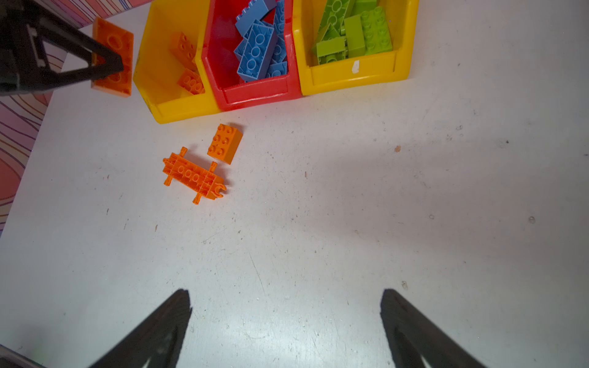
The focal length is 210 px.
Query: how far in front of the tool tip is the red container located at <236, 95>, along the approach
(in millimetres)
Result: 241 millimetres in the pointing direction.
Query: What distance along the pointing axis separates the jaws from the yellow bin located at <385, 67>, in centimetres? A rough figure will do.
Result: About 19 centimetres.
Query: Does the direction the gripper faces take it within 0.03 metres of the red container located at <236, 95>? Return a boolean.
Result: false
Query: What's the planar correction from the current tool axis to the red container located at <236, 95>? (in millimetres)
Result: Move the gripper 60 millimetres to the left and 62 millimetres up.
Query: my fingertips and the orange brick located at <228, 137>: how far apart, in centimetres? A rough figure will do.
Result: About 24 centimetres.
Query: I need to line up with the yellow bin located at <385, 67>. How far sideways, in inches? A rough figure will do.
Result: Just about 5 inches to the right.
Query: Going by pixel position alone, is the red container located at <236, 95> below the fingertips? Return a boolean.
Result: False.
